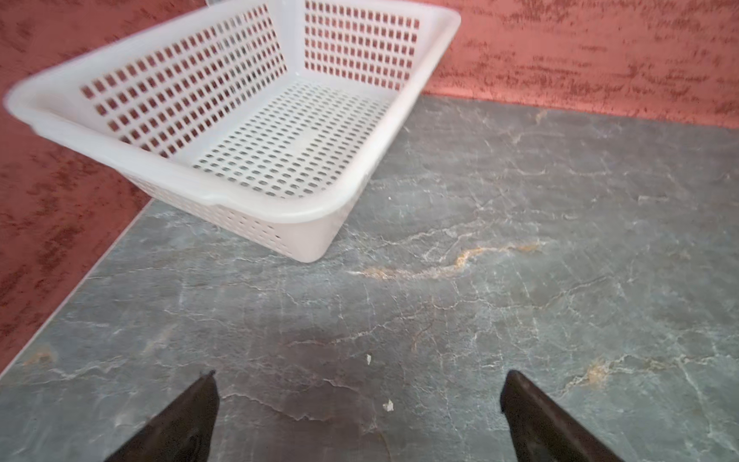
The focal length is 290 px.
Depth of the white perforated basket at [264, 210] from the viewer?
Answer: 13.8 cm
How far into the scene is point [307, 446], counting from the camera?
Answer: 17.1 cm
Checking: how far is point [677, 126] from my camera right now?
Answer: 40.6 cm
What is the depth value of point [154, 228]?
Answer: 25.9 cm
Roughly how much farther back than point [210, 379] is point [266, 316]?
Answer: 12.5 cm
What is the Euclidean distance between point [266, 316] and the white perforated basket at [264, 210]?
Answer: 10.8 cm
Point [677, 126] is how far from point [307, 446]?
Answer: 57.3 cm
